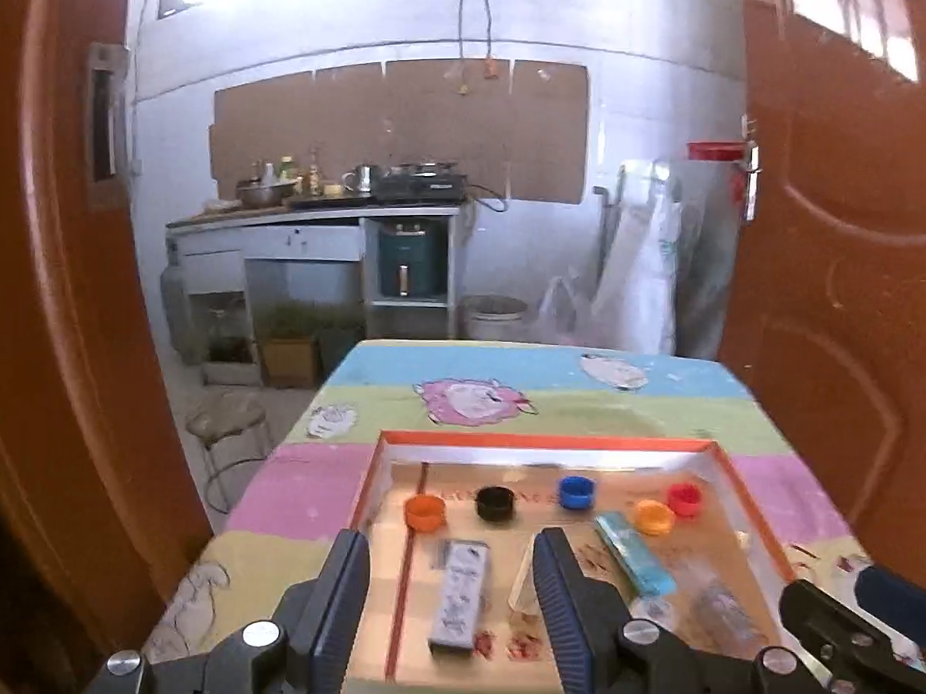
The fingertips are 0.15 m off the work surface.
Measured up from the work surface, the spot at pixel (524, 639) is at 0.00 m.
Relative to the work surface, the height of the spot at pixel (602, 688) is 0.17 m.
